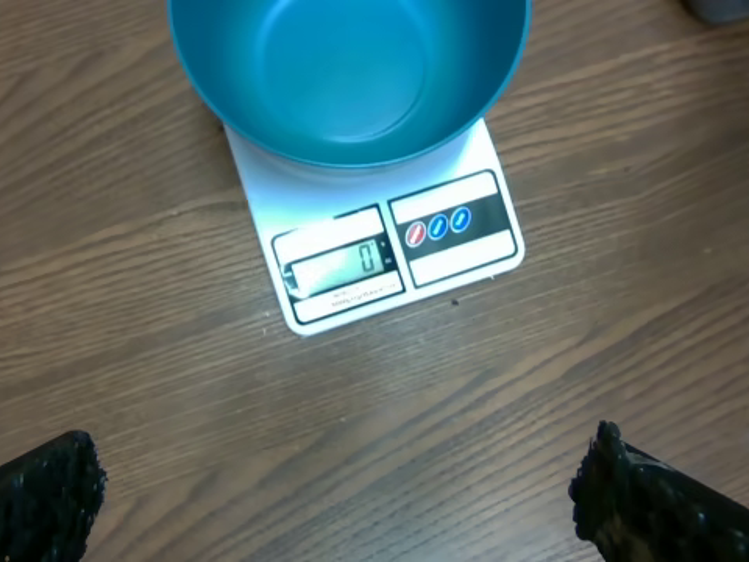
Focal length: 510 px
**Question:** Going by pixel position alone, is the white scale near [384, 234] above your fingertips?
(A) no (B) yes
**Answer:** B

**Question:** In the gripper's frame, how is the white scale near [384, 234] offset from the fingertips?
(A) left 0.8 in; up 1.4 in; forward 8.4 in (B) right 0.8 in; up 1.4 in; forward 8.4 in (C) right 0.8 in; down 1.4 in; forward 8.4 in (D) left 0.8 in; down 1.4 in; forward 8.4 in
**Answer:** C

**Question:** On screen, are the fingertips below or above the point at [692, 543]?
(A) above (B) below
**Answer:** A

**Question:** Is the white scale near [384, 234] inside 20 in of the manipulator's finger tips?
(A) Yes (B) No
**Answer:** A

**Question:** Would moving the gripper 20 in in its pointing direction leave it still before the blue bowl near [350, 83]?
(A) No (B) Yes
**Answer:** A

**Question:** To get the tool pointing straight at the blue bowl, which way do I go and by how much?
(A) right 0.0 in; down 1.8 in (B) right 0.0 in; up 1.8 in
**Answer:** B

